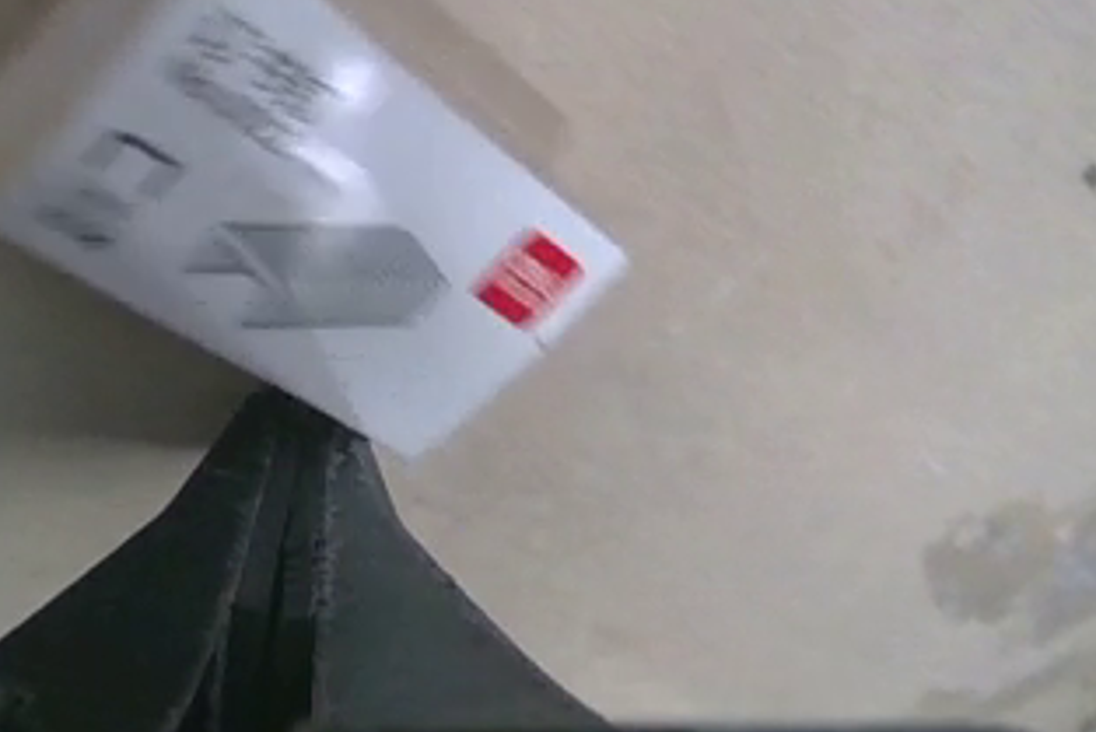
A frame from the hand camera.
Where along the depth axis is the small white box at (x=201, y=138), counting from the camera? A rough figure will do. -> 0.11 m
Is the width of the small white box at (x=201, y=138) above 0.06 m? (Y/N) -> N
